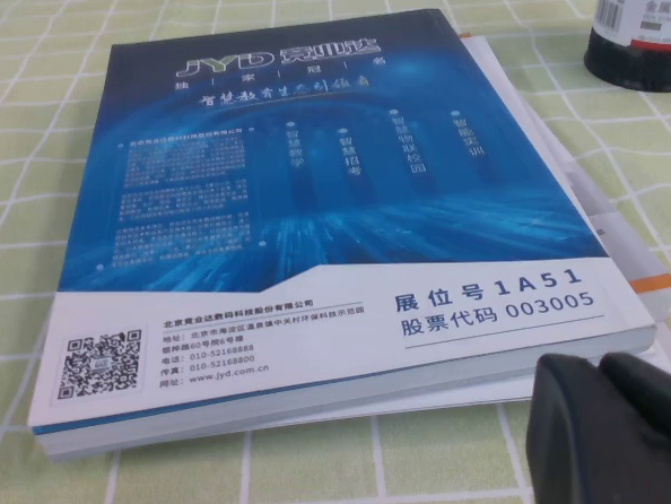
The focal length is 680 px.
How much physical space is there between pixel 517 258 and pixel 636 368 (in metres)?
0.16

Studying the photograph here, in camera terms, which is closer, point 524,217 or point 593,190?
point 524,217

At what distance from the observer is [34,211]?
38.2 centimetres

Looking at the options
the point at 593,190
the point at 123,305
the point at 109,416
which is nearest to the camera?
the point at 109,416

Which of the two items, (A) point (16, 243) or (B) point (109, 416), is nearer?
(B) point (109, 416)

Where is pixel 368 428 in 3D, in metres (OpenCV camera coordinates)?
(0.013, 0.067, 0.259)

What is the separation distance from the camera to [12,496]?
247 mm

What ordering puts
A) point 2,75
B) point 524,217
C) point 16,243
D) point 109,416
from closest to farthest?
1. point 109,416
2. point 524,217
3. point 16,243
4. point 2,75

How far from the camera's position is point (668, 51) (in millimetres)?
421

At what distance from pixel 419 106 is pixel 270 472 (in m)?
0.20

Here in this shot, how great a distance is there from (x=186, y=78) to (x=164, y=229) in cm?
14.0

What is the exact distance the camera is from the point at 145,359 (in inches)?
9.57

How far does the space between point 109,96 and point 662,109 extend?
32.8cm

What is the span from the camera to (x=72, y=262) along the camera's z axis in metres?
0.28

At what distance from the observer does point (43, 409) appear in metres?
0.23

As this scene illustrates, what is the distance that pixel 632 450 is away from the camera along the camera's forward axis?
8.5cm

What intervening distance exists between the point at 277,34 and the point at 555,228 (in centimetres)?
23.8

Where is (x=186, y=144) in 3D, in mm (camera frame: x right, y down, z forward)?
(-75, -55, 346)

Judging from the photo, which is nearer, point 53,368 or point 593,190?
point 53,368

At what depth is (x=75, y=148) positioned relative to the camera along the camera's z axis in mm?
431

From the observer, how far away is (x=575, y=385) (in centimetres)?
10.2

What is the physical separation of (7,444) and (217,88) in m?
0.22

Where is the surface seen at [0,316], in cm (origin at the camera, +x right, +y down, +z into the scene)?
(-15.6, 3.0, 31.9)
